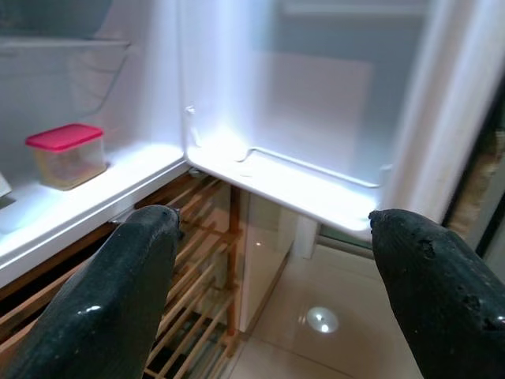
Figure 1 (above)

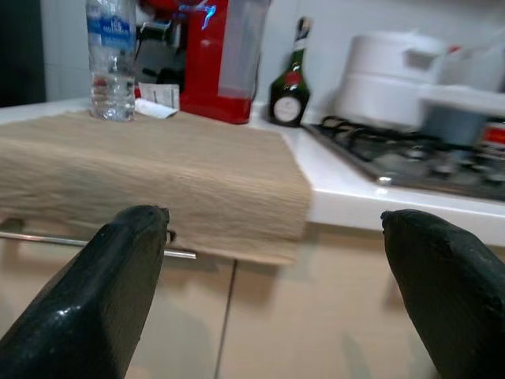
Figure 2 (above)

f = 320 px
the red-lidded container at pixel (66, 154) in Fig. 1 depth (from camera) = 411 millimetres
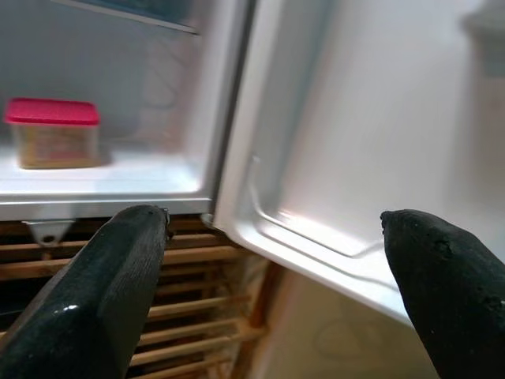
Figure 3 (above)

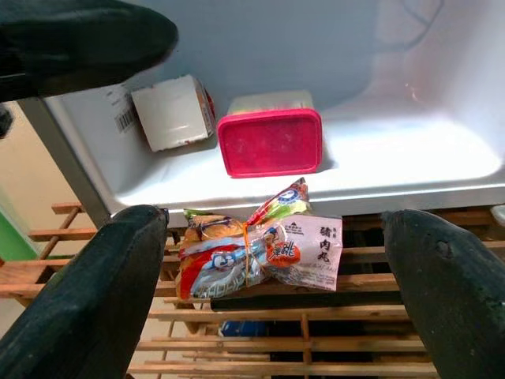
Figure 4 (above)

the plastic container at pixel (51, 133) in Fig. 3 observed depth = 358 millimetres
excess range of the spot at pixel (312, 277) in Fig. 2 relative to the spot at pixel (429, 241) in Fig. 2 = 276 millimetres
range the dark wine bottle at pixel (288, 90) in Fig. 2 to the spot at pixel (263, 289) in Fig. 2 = 486 millimetres
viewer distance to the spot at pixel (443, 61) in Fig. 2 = 583 millimetres
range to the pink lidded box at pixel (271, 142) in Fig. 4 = 290 millimetres
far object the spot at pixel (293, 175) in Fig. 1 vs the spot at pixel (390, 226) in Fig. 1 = The spot at pixel (293, 175) in Fig. 1
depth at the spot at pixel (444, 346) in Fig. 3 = 71 millimetres
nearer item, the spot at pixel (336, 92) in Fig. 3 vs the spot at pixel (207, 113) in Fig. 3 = The spot at pixel (336, 92) in Fig. 3
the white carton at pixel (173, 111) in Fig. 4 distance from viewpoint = 334 millimetres
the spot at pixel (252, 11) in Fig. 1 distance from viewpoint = 438 millimetres
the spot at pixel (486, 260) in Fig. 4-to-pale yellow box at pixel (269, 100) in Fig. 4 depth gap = 247 millimetres
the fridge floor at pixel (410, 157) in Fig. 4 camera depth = 294 millimetres
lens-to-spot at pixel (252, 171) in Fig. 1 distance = 500 millimetres
